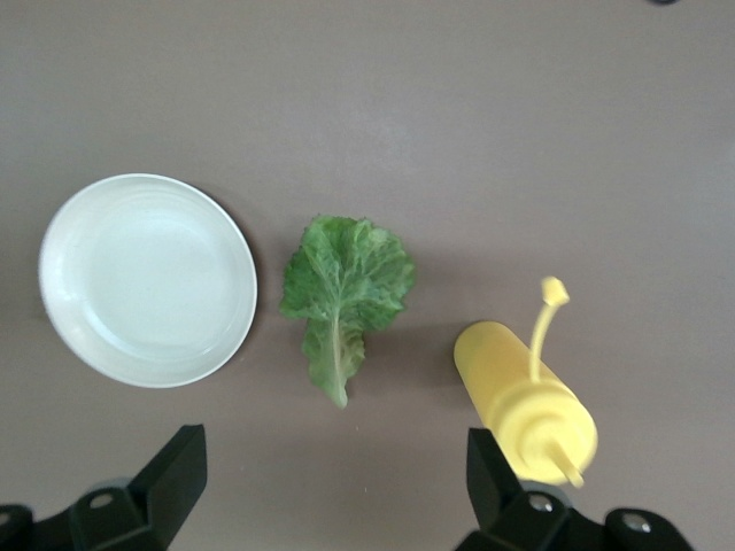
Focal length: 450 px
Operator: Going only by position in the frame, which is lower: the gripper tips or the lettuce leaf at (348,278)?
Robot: The gripper tips
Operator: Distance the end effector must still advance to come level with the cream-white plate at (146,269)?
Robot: 26.3 cm
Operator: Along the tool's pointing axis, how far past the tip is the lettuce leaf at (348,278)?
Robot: 24.8 cm
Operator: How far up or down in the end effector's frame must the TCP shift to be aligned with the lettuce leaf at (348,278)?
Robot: 3.0 cm up
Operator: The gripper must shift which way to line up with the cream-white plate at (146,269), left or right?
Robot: Left
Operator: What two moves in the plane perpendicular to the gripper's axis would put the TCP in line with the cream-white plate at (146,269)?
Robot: 19.9 cm left, then 3.8 cm up
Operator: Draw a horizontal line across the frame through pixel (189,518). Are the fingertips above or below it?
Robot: Above
